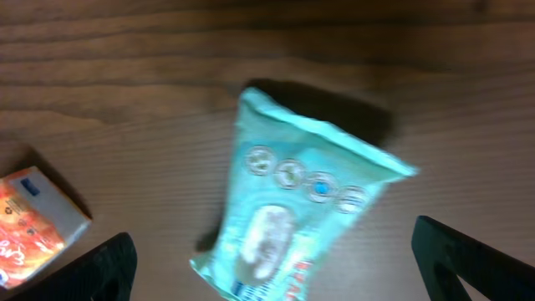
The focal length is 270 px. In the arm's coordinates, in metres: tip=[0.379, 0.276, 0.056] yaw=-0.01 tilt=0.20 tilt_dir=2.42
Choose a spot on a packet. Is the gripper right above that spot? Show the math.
Packet: at (311, 176)
Where the gripper would land: (275, 205)
Gap right in the picture ≈ 0.015 m
Gap up in the picture ≈ 0.014 m
Picture right, in the arm's axes = (cos(yaw), sin(yaw)) = (cos(-0.01), sin(-0.01)) = (1.000, -0.010)
Picture up, in the arm's axes = (-sin(yaw), cos(yaw)) = (0.010, 1.000)
Move = gap right × picture right + gap up × picture up = 0.015 × (1.000, -0.010) + 0.014 × (0.010, 1.000) = (0.015, 0.014) m
New position = tip + move = (0.379, 0.276) + (0.015, 0.014) = (0.394, 0.290) m
Distance to move = √(0.015² + 0.014²) = 0.021 m
Lined up (within 0.02 m)? 0.021 ≥ 0.02, so no
